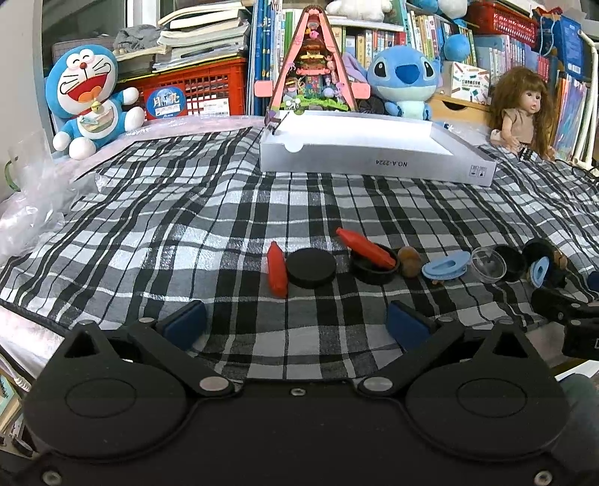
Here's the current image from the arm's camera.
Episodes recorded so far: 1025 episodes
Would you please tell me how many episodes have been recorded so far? So far, 1025 episodes have been recorded.
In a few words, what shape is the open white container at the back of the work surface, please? Rectangular and shallow
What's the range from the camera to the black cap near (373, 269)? about 17.6 cm
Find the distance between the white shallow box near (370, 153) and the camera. about 28.4 cm
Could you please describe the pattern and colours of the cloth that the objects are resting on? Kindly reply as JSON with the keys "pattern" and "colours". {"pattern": "plaid", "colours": ["black", "white", "grey"]}
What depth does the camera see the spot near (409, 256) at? about 17.8 cm
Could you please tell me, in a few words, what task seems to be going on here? Picking up or sorting small objects
